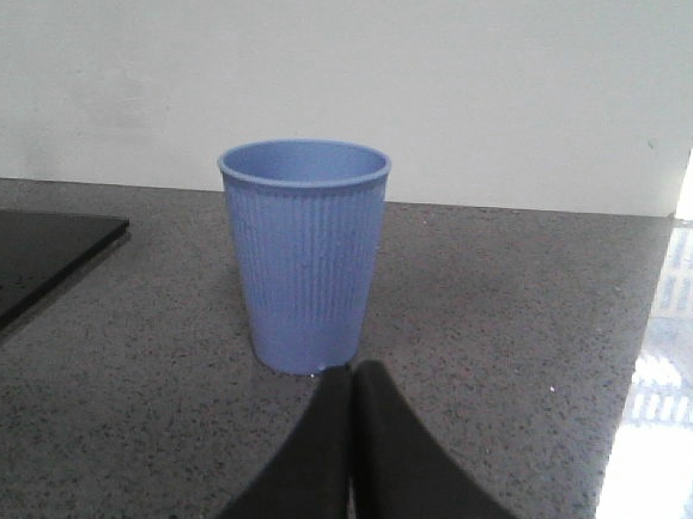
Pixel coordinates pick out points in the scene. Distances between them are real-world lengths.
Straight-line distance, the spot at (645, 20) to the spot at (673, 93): 0.067 m.
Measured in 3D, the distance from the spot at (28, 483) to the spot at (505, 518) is 0.226 m.
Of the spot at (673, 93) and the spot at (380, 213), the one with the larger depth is the spot at (673, 93).
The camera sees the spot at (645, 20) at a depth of 0.471 m.
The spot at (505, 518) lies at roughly 0.066 m from the camera.
